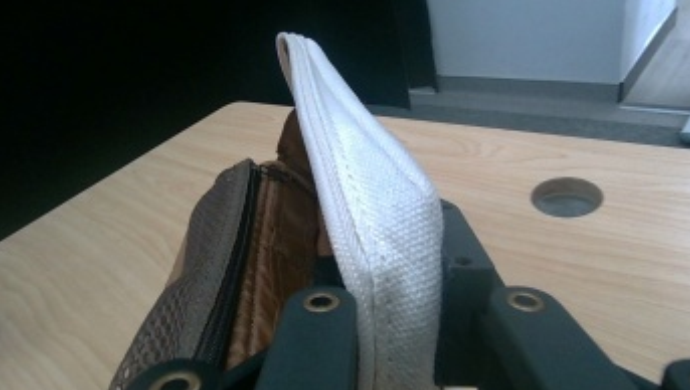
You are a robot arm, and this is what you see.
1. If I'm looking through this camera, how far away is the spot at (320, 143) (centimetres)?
The depth is 8.9 centimetres.
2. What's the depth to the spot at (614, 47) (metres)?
Roughly 1.469 metres from the viewpoint.
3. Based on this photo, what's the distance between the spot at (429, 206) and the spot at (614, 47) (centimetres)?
Close to 172.9 centimetres.
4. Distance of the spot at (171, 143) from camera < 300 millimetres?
No.
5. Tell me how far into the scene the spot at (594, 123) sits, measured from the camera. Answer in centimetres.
I'd say 146.9 centimetres.
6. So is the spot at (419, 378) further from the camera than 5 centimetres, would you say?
Yes.
